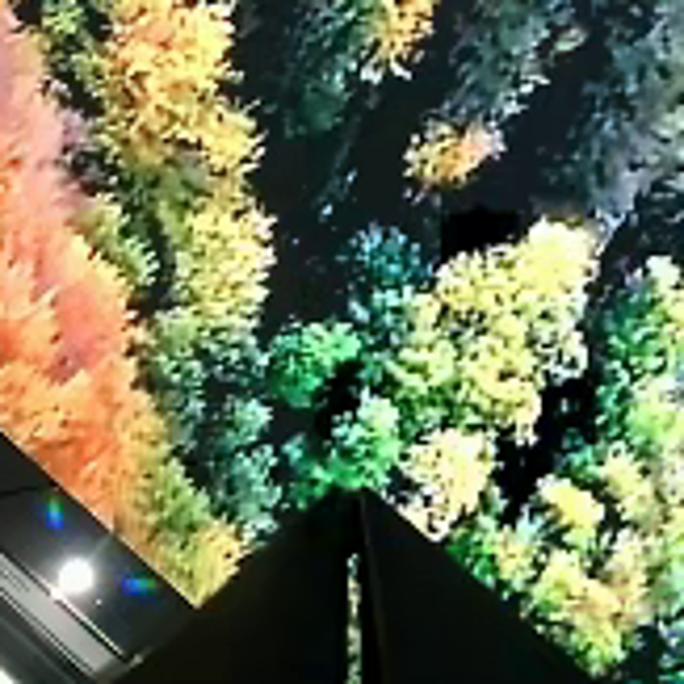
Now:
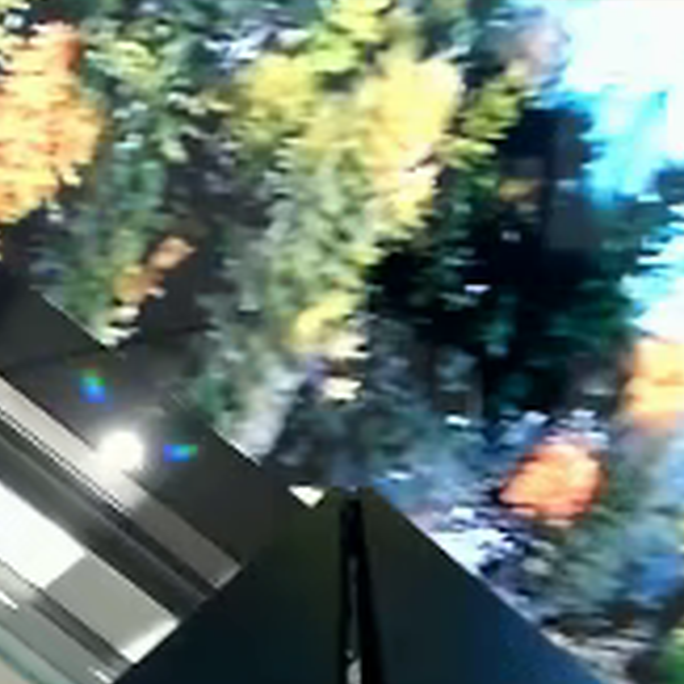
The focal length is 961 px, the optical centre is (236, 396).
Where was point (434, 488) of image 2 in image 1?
hidden
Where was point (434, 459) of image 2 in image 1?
hidden
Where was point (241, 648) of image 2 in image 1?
on the gripper
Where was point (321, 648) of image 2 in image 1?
on the gripper
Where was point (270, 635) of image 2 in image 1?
on the gripper
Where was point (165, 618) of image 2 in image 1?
out of view
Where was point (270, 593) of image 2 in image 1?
on the gripper
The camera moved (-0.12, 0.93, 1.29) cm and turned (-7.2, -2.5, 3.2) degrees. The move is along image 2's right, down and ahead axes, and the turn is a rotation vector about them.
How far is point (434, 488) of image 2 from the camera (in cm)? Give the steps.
In image 1: hidden, so can't triangulate
Estimated depth ≈ 30.7 cm
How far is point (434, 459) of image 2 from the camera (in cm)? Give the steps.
In image 1: hidden, so can't triangulate
Estimated depth ≈ 30.5 cm
